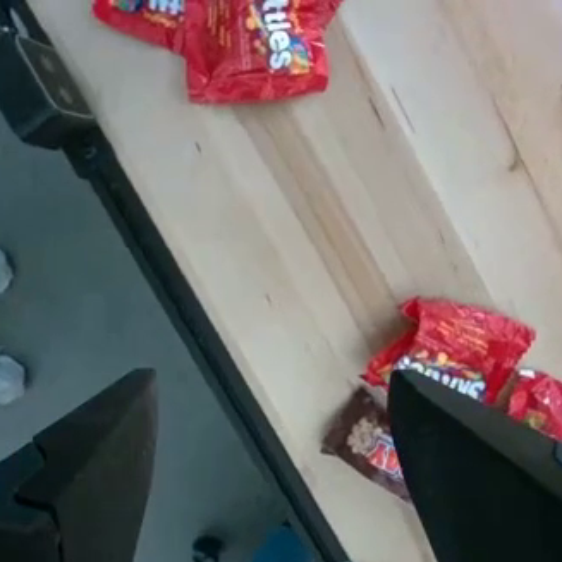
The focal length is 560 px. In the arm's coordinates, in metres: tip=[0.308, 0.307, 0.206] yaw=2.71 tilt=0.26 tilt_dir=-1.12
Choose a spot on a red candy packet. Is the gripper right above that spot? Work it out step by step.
Red candy packet: pixel (251, 48)
Where the gripper would land: (332, 269)
Offset right in the picture ~ -0.043 m
Offset up in the picture ~ 0.112 m
Picture right, in the arm's axes = (cos(yaw), sin(yaw)) = (cos(2.71), sin(2.71)) = (-0.908, 0.418)
Picture up, in the arm's axes = (-sin(yaw), cos(yaw)) = (-0.418, -0.908)
Move = offset right * picture right + offset up * picture up = -0.043 * (-0.908, 0.418) + 0.112 * (-0.418, -0.908) = (-0.008, -0.120) m
New position = tip + move = (0.308, 0.307) + (-0.008, -0.120) = (0.300, 0.187) m
Length of the move = sqrt((-0.008)**2 + (-0.120)**2) = 0.120 m
Lined up (within 0.02 m)? 0.120 >= 0.02, so no
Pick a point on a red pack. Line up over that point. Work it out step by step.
Red pack: pixel (554, 409)
Where the gripper would land: (332, 269)
Offset right in the picture ~ 0.119 m
Offset up in the picture ~ -0.070 m
Picture right, in the arm's axes = (cos(yaw), sin(yaw)) = (cos(2.71), sin(2.71)) = (-0.908, 0.418)
Picture up, in the arm's axes = (-sin(yaw), cos(yaw)) = (-0.418, -0.908)
Move = offset right * picture right + offset up * picture up = 0.119 * (-0.908, 0.418) + (-0.070) * (-0.418, -0.908) = (-0.079, 0.113) m
New position = tip + move = (0.308, 0.307) + (-0.079, 0.113) = (0.229, 0.420) m
Length of the move = sqrt((-0.079)**2 + 0.113**2) = 0.138 m
Lined up to begin with (within 0.02 m)? 0.138 >= 0.02, so no
